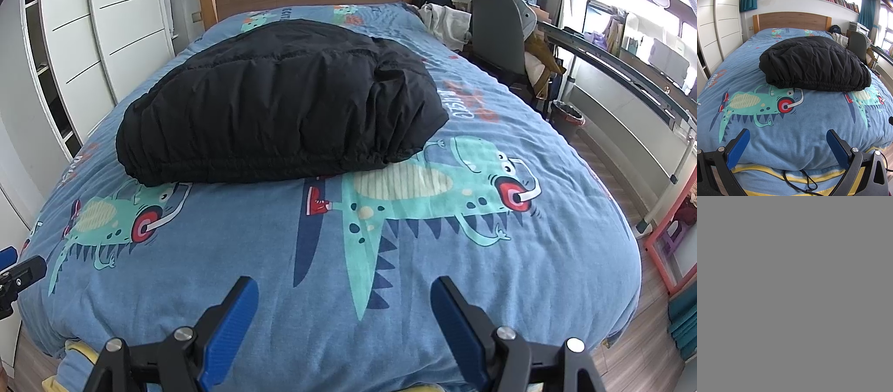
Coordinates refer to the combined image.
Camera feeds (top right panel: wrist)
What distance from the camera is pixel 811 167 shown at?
0.21 m

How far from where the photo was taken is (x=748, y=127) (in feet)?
0.81

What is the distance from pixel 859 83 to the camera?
32.1 cm

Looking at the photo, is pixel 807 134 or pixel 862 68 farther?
pixel 862 68

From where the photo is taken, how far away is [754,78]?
0.40m

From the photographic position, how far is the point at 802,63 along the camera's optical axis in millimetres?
279

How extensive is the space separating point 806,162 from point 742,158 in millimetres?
183

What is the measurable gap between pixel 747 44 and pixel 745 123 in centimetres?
115.7

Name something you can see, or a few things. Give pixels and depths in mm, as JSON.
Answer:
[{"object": "large black quilted puffer jacket", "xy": [814, 63], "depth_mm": 280}, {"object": "blue monster-print duvet", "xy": [801, 128], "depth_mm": 267}]

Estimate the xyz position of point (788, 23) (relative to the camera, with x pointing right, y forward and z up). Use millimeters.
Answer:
(-81, 1334, 1416)

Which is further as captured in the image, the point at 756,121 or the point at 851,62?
the point at 851,62

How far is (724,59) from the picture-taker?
975 millimetres

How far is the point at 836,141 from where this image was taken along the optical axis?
82 millimetres

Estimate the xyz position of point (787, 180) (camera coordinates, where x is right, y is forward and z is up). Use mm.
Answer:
(-16, 183, -233)

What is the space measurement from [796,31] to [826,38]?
1.19 metres

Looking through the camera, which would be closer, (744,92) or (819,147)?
(819,147)

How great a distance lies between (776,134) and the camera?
248mm

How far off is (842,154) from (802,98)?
270 millimetres
